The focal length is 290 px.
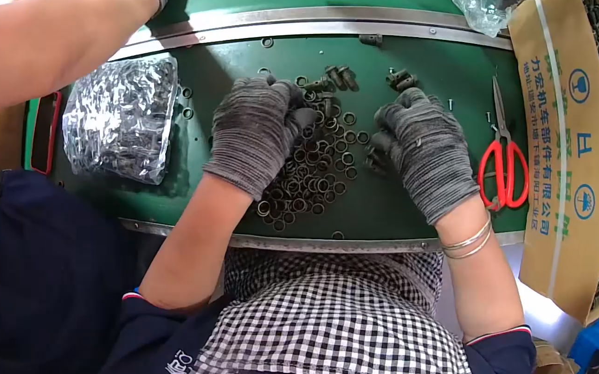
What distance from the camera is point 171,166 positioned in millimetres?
352

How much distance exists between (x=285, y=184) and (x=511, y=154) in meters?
0.30

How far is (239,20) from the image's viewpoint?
0.33 metres

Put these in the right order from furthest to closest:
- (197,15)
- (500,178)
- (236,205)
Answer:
(197,15) > (500,178) > (236,205)

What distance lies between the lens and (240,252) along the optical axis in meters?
0.46

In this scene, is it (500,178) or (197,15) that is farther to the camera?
(197,15)

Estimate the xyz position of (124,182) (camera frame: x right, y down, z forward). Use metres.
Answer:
(-0.252, -0.001, 0.361)

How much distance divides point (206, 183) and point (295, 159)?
0.11 metres

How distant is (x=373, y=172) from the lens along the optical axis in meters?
0.32

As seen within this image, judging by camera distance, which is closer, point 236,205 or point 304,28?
point 236,205

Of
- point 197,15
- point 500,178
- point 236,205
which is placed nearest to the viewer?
point 236,205

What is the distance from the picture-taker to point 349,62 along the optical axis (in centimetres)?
32.1

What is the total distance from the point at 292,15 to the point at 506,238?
41.4cm

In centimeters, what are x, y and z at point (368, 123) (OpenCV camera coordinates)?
(8.1, -7.2, 32.3)

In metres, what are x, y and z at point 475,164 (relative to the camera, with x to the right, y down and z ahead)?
(0.225, -0.022, 0.313)

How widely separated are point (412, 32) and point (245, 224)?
1.046 ft

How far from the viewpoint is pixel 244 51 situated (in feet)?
1.09

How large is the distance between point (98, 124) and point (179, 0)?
0.715 feet

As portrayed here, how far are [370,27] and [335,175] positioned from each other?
189 mm

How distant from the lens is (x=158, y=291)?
0.27 metres

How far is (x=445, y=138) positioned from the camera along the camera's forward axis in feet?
0.75

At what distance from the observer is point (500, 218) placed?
12.13 inches
